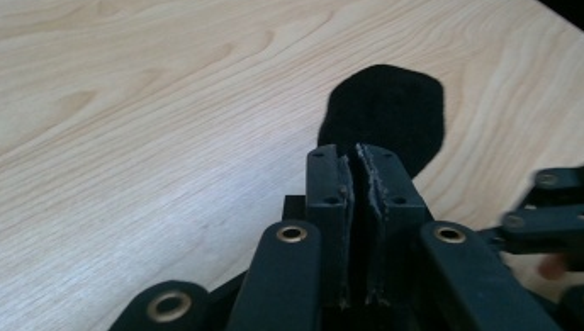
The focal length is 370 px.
Distance from camera to pixel (95, 280): does it exceed 0.08 meters?
1: No 2: Yes
2

By how much does the camera's distance to pixel (116, 28) exceed its distance to pixel (374, 157)?
1: 0.11 meters 2: 0.16 meters
1

Pixel (199, 99) and pixel (107, 301): which is further from the camera?
1: pixel (107, 301) 2: pixel (199, 99)
2

quick q: pixel (214, 124) under 0.4 meters from the cam?
1: Yes 2: No
1

I want to know how far pixel (107, 301) is from pixel (214, 124).
1: 0.09 meters 2: 0.17 meters
1

Estimate depth: pixel (182, 94).
1: 0.20 meters 2: 0.10 meters
1

